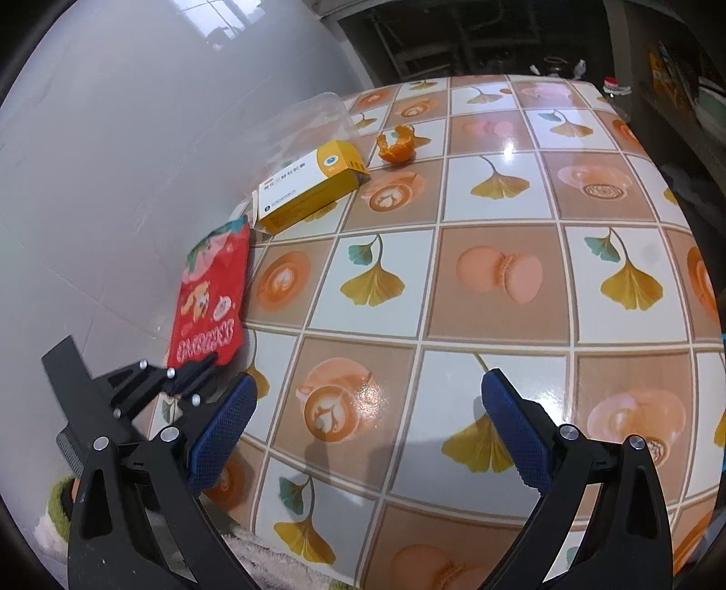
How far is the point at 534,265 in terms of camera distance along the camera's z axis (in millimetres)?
162

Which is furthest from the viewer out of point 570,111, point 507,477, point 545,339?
point 570,111

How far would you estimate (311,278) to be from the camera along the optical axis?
244 mm

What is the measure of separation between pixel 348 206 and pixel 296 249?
0.068m

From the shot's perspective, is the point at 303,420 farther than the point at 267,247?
No

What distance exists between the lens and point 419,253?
208mm

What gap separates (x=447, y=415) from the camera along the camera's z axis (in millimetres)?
143

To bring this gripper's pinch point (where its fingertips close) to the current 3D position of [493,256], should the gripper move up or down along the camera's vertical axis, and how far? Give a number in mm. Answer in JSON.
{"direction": "up", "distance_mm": 67}

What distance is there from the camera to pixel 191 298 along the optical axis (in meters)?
0.301

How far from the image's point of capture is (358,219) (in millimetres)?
257

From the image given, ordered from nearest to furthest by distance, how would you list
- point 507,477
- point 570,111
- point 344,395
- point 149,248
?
point 507,477 < point 344,395 < point 570,111 < point 149,248

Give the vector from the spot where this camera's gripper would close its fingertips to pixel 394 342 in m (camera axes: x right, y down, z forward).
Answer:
(0.014, -0.008, 0.052)

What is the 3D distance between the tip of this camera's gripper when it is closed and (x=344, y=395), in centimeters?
5.8

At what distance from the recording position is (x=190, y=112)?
32.6 centimetres

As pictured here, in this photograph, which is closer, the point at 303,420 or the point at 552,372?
the point at 552,372

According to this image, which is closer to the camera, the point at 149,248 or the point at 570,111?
the point at 570,111

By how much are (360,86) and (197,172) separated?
33.86 inches

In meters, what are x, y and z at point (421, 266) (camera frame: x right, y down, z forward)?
(0.037, -0.024, 0.202)

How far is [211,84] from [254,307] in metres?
0.465

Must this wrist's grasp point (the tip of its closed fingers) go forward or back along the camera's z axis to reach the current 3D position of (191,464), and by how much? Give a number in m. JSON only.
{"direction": "back", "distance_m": 0.072}

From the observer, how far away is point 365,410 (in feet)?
0.545

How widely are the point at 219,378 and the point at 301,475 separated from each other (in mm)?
131

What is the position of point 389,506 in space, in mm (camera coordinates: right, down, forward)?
(11, 117, 127)

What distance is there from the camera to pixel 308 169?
285 mm

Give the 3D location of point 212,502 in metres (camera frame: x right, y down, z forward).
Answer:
(-0.142, 0.182, 0.172)

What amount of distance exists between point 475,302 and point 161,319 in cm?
39.8
